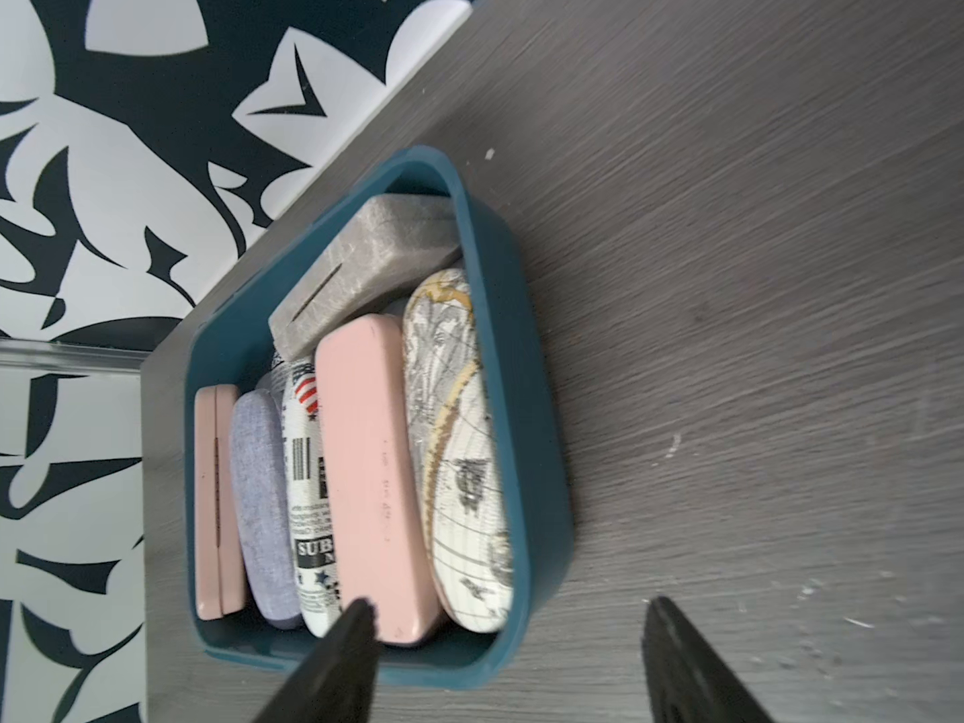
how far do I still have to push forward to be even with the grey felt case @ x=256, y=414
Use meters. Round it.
0.21

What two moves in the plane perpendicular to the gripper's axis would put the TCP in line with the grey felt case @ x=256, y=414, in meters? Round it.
left: 0.19, down: 0.09

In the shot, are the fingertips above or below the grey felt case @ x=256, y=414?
below

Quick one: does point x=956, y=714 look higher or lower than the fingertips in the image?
lower

